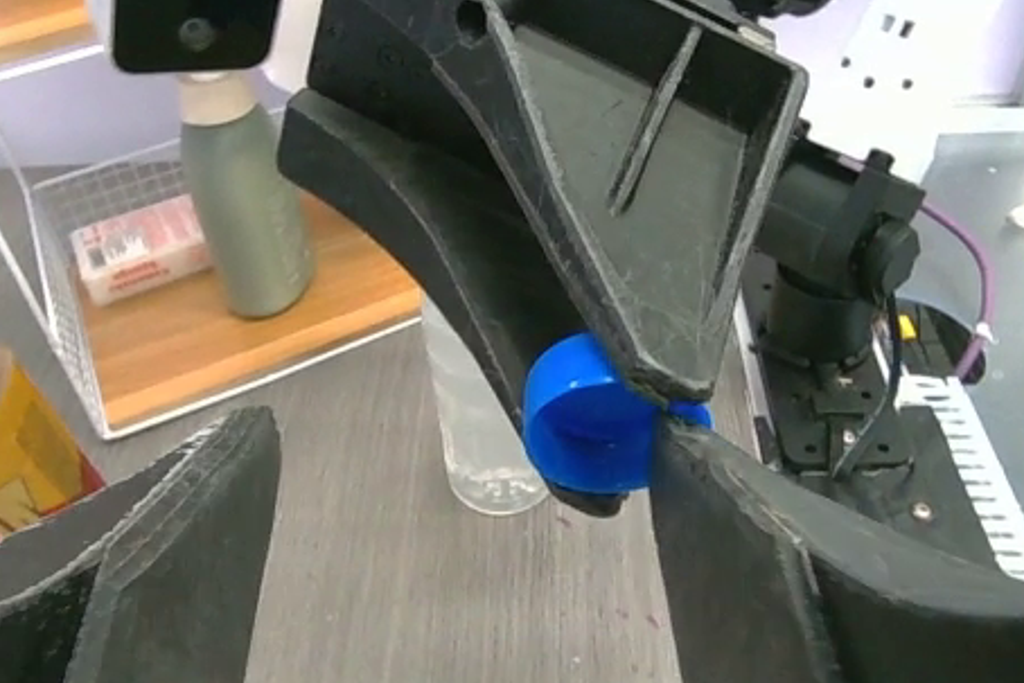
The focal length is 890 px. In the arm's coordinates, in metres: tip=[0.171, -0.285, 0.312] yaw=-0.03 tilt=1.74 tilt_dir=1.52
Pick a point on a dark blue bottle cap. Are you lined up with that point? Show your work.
Dark blue bottle cap: pixel (587, 427)
Spot straight below the gripper: below the image
Error right in the image ≈ 0.021 m
Error up in the image ≈ -0.002 m
Image right, in the arm's axes = (cos(yaw), sin(yaw)) = (cos(-0.03), sin(-0.03)) = (1.000, -0.030)
Image up, in the arm's axes = (-sin(yaw), cos(yaw)) = (0.030, 1.000)
Move = error right · image right + error up · image up = 0.021 · (1.000, -0.030) + (-0.002) · (0.030, 1.000) = (0.021, -0.003) m
Target = tip + move = (0.171, -0.285) + (0.021, -0.003) = (0.192, -0.288) m
Distance to move = √(0.021² + (-0.003)²) = 0.021 m
Lined up (within 0.02 m)? 0.021 ≥ 0.02, so no
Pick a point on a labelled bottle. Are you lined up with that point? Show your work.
Labelled bottle: pixel (492, 474)
Spot straight below the gripper: below the image
Error right in the image ≈ -0.017 m
Error up in the image ≈ 0.203 m
Image right, in the arm's axes = (cos(yaw), sin(yaw)) = (cos(-0.03), sin(-0.03)) = (1.000, -0.030)
Image up, in the arm's axes = (-sin(yaw), cos(yaw)) = (0.030, 1.000)
Move = error right · image right + error up · image up = -0.017 · (1.000, -0.030) + 0.203 · (0.030, 1.000) = (-0.011, 0.204) m
Target = tip + move = (0.171, -0.285) + (-0.011, 0.204) = (0.160, -0.081) m
Distance to move = √((-0.011)² + 0.204²) = 0.204 m
Lined up (within 0.02 m)? 0.204 ≥ 0.02, so no
